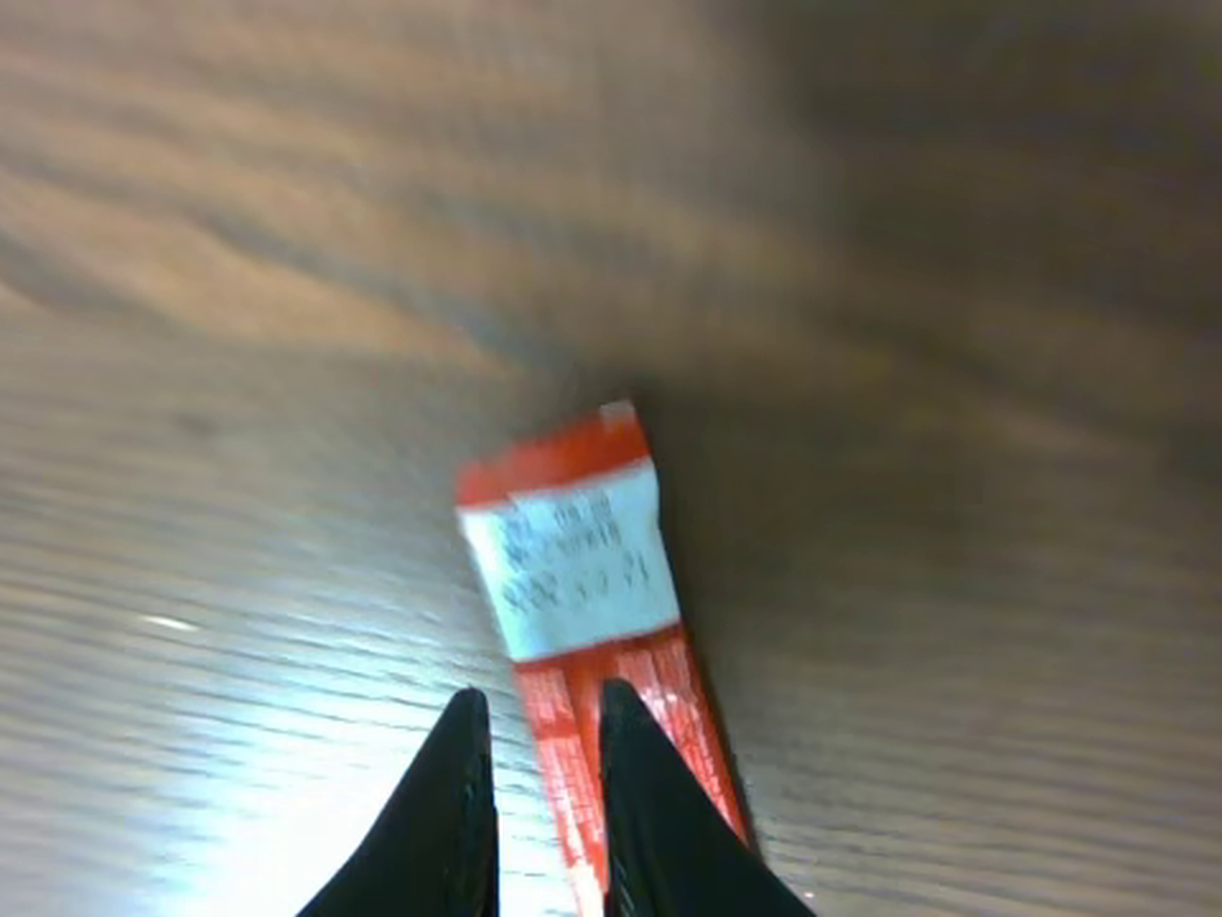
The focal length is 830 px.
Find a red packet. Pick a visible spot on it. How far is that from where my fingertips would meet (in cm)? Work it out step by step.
Where the fingertips would meet: pixel (522, 758), depth ≈ 9.5 cm
Red packet: pixel (558, 500), depth ≈ 13.4 cm
Forward = object depth - fingertip depth = 13.4 - 9.5 = 3.9 cm
Right of the fingertips ≈ 0.6 cm
Down from the fingertips ≈ -2.7 cm
Total distance = sqrt(forward^2 + right^2 + down^2) = sqrt(3.9^2 + 0.6^2 + (-2.7)^2) = 4.8 cm
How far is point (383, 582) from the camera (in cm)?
14.3
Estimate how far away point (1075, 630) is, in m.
0.133
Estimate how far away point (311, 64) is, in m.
0.150
